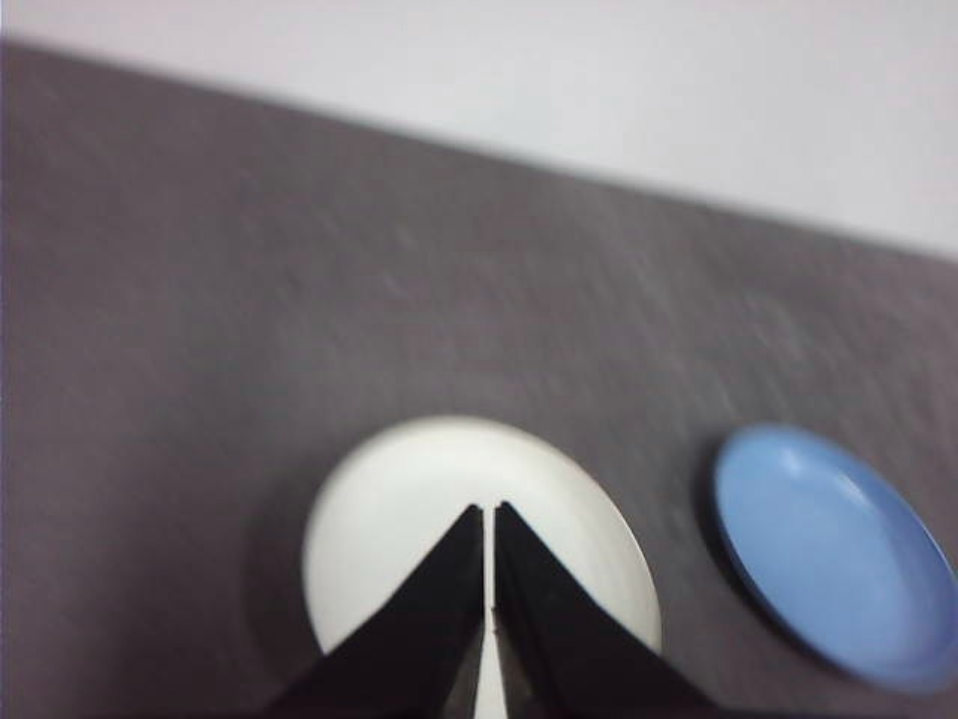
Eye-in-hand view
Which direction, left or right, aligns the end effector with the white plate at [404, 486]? Left.
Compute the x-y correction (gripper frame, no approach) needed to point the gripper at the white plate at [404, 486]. Left by 0.053 m; down by 0.146 m.
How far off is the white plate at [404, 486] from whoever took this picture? Around 0.414 m.
